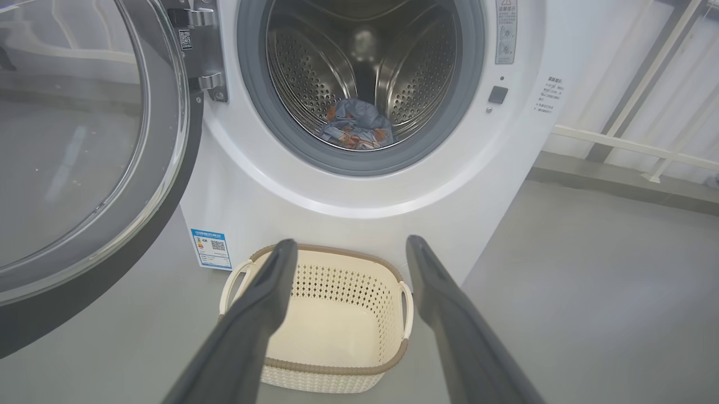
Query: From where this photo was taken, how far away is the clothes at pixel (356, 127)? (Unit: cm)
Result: ~57.6 centimetres.
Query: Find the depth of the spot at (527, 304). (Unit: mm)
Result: ~633 millimetres.
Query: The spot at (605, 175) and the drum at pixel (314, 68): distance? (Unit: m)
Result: ~1.396 metres.
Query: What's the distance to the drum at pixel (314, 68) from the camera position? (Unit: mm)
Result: ~603 millimetres.
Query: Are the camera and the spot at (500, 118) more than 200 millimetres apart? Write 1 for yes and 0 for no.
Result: 1
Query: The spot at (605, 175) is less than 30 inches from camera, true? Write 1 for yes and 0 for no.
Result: 0
